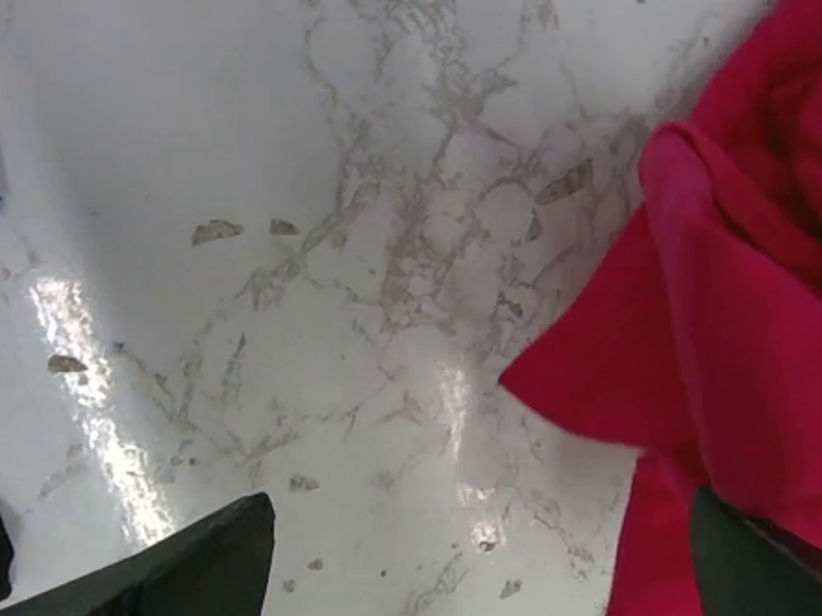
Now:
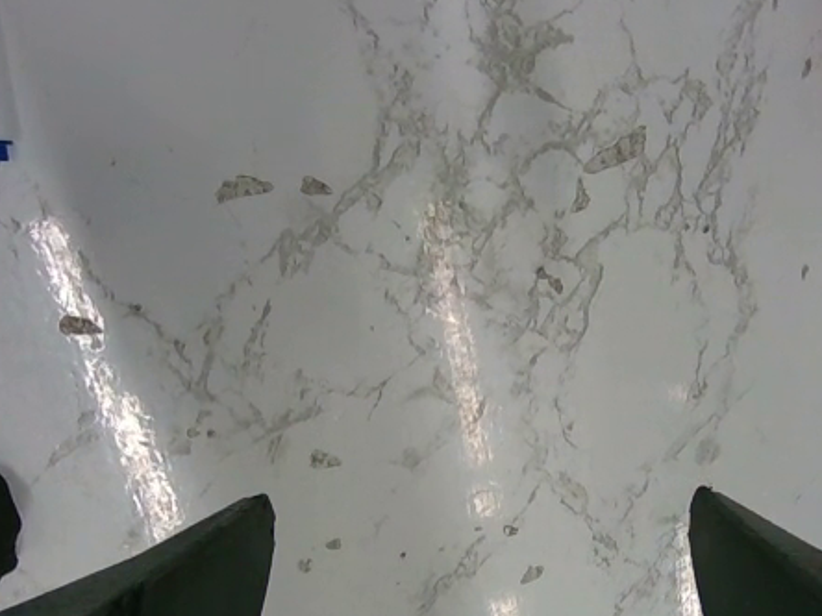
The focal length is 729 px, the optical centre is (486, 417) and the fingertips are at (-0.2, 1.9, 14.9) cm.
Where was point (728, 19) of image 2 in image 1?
[662, 58]
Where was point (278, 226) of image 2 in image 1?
[250, 265]
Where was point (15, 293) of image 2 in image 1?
[6, 336]
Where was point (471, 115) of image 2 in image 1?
[426, 156]
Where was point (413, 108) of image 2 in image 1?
[372, 152]
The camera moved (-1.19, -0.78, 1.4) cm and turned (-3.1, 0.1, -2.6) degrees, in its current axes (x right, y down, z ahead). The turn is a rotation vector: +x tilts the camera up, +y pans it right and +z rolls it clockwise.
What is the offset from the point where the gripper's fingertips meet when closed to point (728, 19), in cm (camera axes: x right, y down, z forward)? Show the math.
Same point in image 1: (662, 58)
Lens distortion: small
With the camera's turn undone = (662, 58) rotated by (3.1, -0.1, 2.6) degrees = (683, 16)
Parallax in x = 683 − 728 = -45 px
Pixels from centre = 683 − 486 = 197 px
Depth = (focal length × move right − pixels from centre × move ahead) / parallax = (729 × (-1.19) − 197 × 1.4) / (-45) = (-867.51 − 275.8) / (-45) = -1143.31 / (-45) = 25.4 cm
Right of the camera ≈ 8.5 cm
Down from the camera ≈ -14.1 cm
From the fingertips = (right, down, depth) − fingertips = (8.5, -14.1, 25.4) − (-0.2, 1.9, 14.9) = (8.7, -16.0, 10.5) cm
If I closed now, would that point be between the fingertips? no
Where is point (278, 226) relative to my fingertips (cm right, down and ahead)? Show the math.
Same point in image 1: (250, 265)
Lens distortion: small
With the camera's turn undone = (250, 265) rotated by (3.1, -0.1, 2.6) degrees = (254, 212)
Parallax in x = 254 − 278 = -24 px
Pixels from centre = 254 − 486 = -232 px
Depth = (focal length × move right − pixels from centre × move ahead) / parallax = (729 × (-1.19) − (-232) × 1.4) / (-24) = (-867.51 − (-324.8)) / (-24) = -542.71 / (-24) = 22.6 cm
Right of the camera = (x − centre x) × depth / focal length = (278 − 486) × 22.6 / 729 = -6.4 cm
Down from the camera = (y − centre y) × depth / focal length = (226 − 417) × 22.6 / 729 = -5.9 cm
From the fingertips = (right, down, depth) − fingertips = (-6.4, -5.9, 22.6) − (-0.2, 1.9, 14.9) = (-6.2, -7.8, 7.7) cm
If I closed now, would that point be between the fingertips? no
